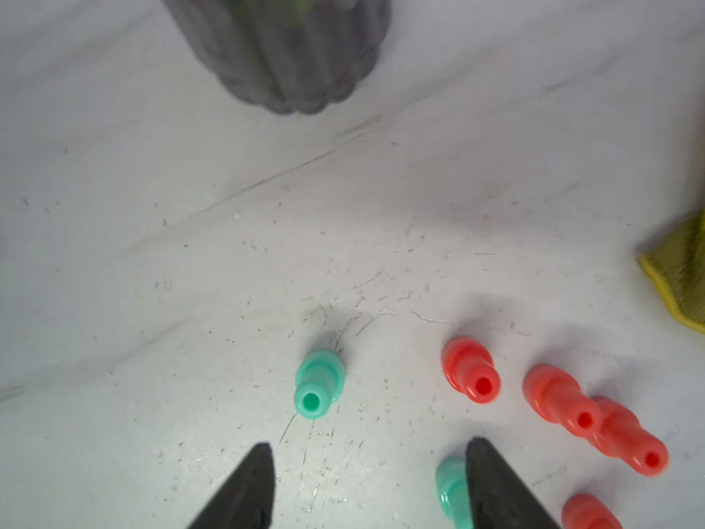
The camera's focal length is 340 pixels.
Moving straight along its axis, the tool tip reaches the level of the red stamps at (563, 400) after 60 millimetres.
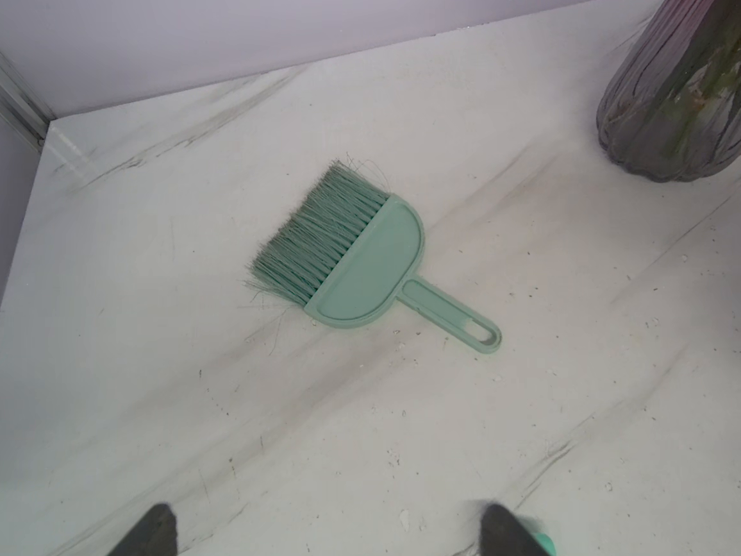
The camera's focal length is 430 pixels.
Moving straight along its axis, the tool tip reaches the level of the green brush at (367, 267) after 252 millimetres.
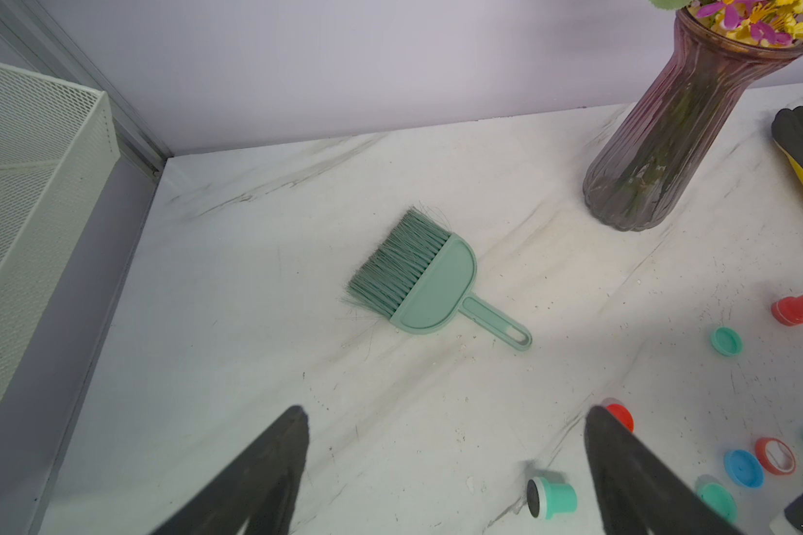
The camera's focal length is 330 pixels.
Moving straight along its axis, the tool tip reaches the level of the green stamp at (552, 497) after 79 millimetres.
